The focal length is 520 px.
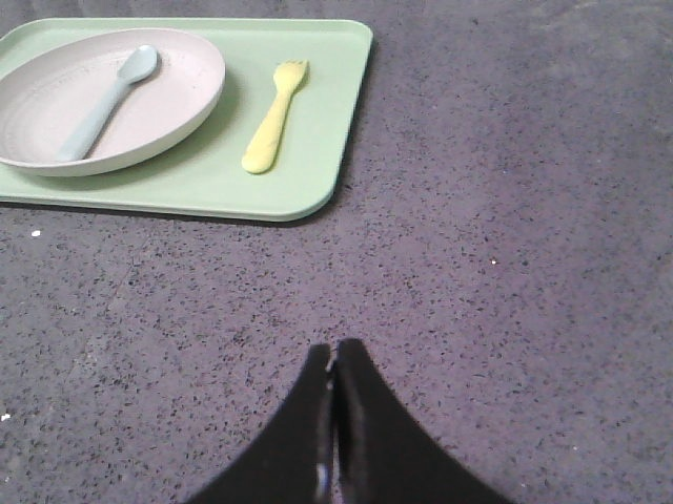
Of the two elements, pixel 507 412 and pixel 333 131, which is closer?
pixel 507 412

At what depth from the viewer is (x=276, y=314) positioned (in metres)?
0.289

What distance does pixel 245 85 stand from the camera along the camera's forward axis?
451 millimetres

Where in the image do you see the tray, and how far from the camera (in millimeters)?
(315, 159), 373 millimeters

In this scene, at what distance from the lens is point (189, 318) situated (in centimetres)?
29.2

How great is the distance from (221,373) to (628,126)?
1.067ft

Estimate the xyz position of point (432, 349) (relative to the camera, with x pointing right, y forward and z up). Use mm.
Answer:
(51, 268, -56)

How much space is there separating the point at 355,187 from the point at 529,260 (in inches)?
4.79

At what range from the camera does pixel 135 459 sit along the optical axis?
0.242 metres

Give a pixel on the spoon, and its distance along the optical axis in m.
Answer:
(104, 100), 0.427 m

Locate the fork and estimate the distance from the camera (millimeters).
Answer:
[270,118], 408 millimeters

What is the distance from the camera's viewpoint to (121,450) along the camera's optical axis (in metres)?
0.245

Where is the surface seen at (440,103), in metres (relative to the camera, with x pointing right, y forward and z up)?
(0.085, 0.412, 0.108)

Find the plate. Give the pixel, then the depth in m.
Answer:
[167, 104], 0.432 m

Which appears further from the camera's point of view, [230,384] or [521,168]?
[521,168]

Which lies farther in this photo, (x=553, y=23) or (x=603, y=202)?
(x=553, y=23)

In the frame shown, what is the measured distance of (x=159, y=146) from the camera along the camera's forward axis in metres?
0.365

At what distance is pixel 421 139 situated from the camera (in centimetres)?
38.3

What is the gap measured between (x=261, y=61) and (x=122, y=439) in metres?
0.346

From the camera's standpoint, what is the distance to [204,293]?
0.303 meters

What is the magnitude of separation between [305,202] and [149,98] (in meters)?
0.195
